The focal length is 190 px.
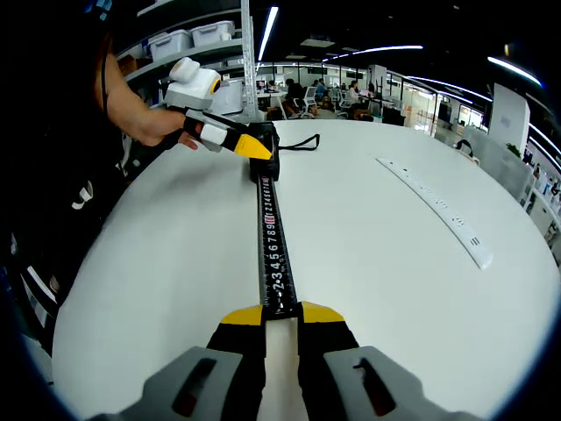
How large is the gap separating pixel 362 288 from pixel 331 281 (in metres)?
0.028

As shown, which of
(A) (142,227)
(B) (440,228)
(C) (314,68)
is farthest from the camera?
(C) (314,68)

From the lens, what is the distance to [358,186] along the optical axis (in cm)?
25.8

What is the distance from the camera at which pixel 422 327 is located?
9.8 centimetres

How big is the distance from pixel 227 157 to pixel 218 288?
303 mm

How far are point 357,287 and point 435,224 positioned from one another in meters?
0.157

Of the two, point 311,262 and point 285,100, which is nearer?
point 311,262

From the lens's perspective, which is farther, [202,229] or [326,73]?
[326,73]

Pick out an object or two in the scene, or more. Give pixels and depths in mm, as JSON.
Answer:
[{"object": "case", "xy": [268, 167], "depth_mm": 256}, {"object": "long white strip", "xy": [438, 210], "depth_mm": 206}, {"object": "numbered blade", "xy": [273, 254], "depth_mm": 155}]

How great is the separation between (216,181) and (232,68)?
220.5cm

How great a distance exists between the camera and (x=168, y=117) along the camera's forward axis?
0.634 feet

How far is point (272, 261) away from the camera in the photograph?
0.149 meters

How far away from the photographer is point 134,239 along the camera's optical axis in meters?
0.189

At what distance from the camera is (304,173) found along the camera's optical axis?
0.293 m

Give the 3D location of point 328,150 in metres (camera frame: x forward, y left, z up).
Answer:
(0.378, -0.098, 0.143)

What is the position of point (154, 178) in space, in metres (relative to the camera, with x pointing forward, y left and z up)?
(0.332, 0.284, 0.084)

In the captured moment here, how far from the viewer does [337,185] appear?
0.856ft

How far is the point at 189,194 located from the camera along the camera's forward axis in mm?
263
